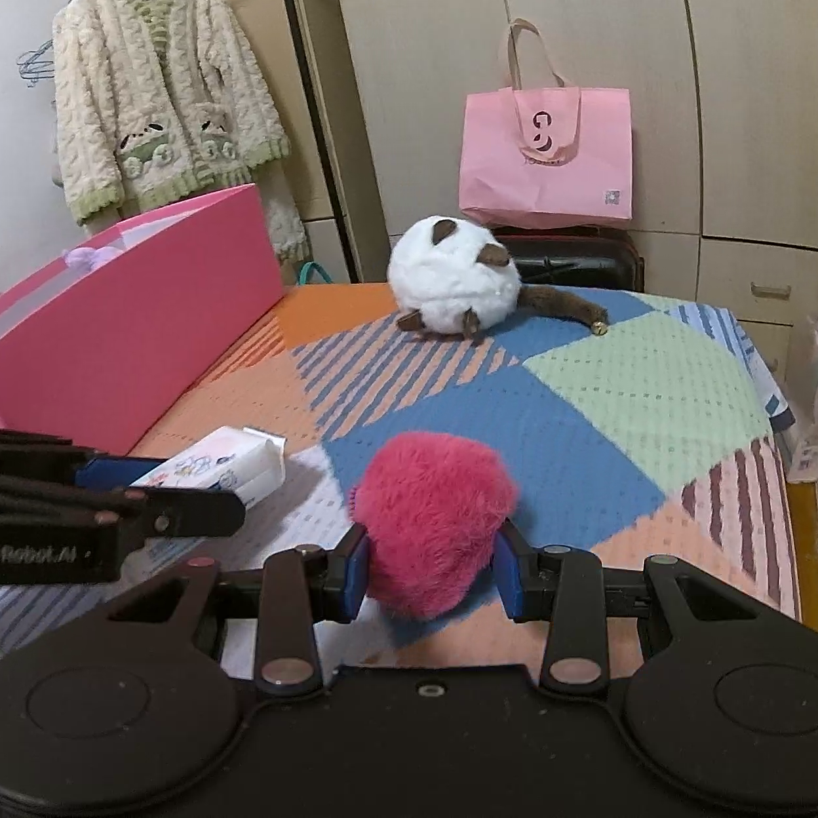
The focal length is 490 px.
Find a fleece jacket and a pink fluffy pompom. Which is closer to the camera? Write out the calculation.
Fleece jacket: pixel (162, 102), depth ≈ 77.7 cm
Pink fluffy pompom: pixel (436, 522), depth ≈ 13.1 cm
Depths: 13.1 < 77.7
Closer to the camera: pink fluffy pompom
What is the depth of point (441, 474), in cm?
13.5
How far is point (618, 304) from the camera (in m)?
0.323
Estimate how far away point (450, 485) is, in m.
0.134
